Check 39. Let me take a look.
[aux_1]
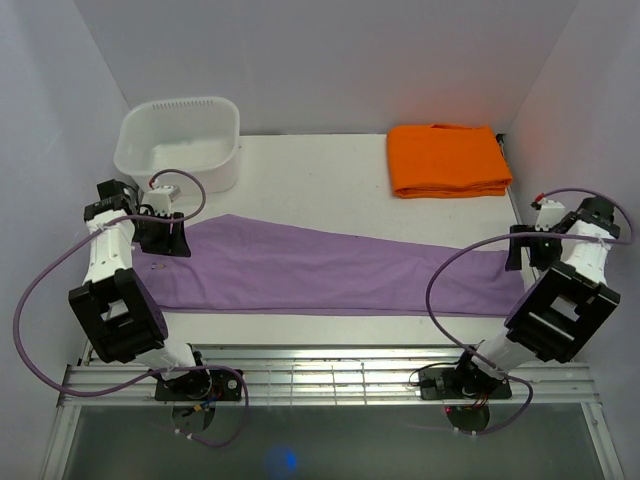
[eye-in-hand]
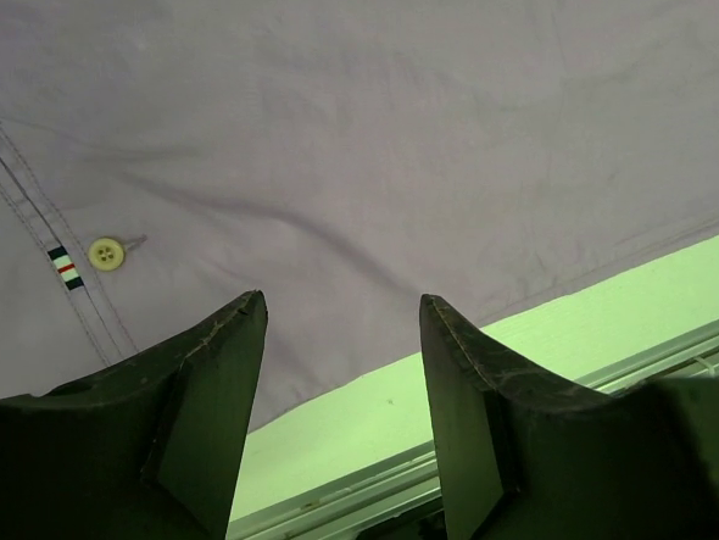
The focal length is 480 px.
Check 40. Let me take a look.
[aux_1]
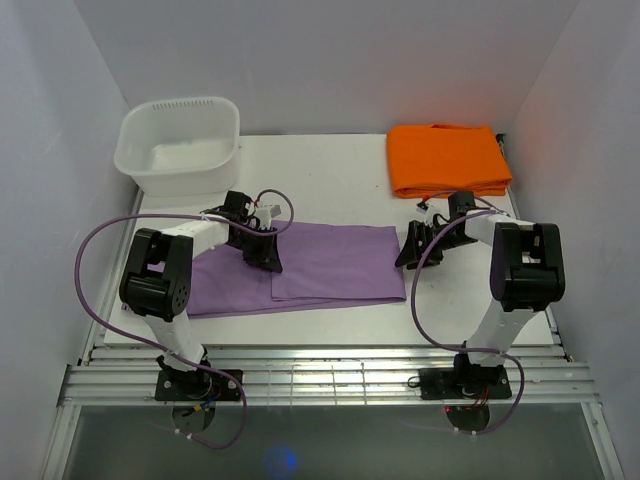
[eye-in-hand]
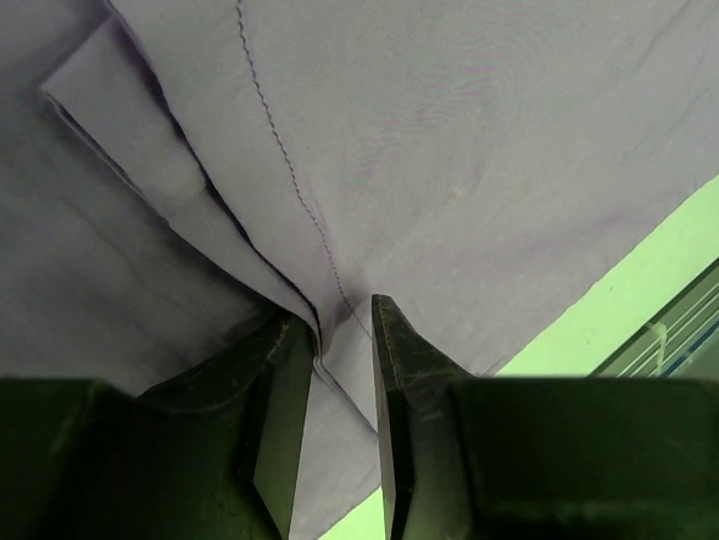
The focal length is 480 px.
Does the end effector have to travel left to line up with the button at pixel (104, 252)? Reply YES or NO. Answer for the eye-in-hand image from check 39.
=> YES
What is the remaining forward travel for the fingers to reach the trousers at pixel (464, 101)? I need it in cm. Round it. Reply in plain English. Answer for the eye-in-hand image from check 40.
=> Approx. 5 cm.
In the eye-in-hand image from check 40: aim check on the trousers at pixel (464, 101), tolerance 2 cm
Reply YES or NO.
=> NO
